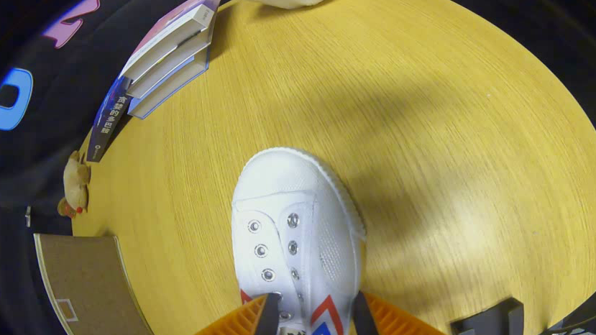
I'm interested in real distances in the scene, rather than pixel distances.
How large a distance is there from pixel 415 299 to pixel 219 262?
7.02 inches

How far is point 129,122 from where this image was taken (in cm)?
37.1

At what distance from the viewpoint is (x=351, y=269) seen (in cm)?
11.6

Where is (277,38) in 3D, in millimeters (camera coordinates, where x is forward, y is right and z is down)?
(248, -28, -183)

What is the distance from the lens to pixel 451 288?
0.11 meters

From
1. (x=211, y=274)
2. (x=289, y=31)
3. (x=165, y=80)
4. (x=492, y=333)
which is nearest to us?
(x=492, y=333)

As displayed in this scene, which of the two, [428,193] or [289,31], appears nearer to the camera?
[428,193]

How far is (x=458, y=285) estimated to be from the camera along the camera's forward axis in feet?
0.37

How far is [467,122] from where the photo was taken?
0.442 feet

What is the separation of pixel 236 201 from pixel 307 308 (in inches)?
3.53

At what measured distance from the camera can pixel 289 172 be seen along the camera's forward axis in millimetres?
140

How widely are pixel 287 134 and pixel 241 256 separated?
0.12m

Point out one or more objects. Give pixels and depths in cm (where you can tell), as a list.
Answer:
- table (427, 152): 14.3 cm
- small brown toy (75, 185)
- white shoe (294, 253): 12.4 cm
- brown cardboard panel (89, 296)

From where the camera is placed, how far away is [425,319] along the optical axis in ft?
0.38

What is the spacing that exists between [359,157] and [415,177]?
42mm

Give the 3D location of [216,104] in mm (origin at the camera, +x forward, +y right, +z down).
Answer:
(253, -94, -86)

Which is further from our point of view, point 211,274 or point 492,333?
point 211,274

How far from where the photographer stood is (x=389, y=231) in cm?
14.3
